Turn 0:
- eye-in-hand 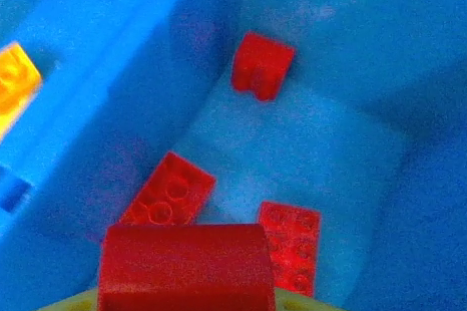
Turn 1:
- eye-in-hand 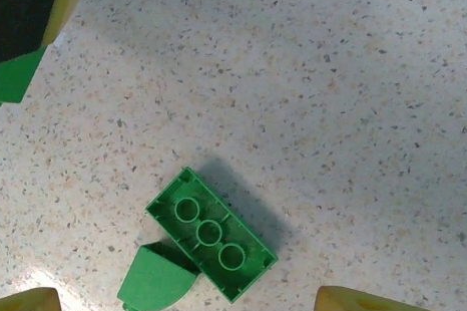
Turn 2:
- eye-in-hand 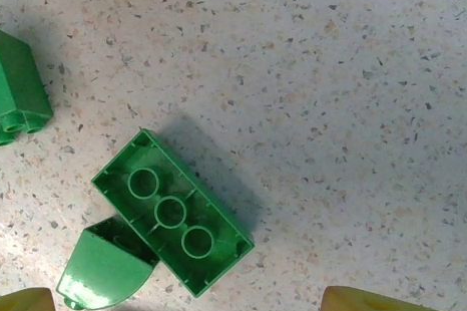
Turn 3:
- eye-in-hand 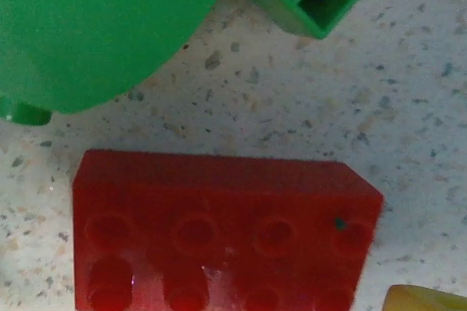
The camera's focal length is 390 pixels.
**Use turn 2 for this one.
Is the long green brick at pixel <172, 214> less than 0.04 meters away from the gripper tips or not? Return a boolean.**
False

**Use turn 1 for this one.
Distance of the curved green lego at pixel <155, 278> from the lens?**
~0.189 meters

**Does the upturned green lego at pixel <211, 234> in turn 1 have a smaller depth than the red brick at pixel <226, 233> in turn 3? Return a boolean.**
False

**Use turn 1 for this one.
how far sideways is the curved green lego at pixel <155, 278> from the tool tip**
0.014 meters to the left

